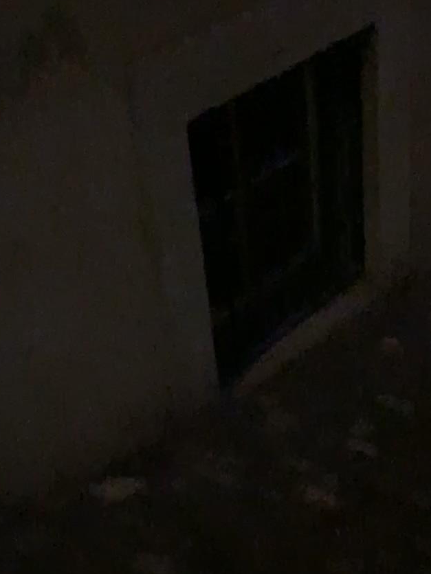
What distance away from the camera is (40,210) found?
2.03 meters

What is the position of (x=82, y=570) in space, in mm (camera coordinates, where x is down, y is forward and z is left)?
(522, 2008, 245)

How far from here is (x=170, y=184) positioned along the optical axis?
7.61 ft

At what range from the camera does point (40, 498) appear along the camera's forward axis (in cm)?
219

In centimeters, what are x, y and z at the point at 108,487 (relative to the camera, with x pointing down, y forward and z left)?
(42, 226, 22)

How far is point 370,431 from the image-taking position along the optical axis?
99.5 inches

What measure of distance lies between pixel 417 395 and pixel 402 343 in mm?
284

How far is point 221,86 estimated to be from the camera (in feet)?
7.86

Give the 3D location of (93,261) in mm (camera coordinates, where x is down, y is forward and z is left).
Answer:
(-51, 2178, 244)

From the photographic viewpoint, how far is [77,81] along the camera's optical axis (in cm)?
203

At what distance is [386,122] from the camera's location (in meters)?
2.98

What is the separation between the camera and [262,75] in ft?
8.26

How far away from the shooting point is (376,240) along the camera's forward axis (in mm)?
3159
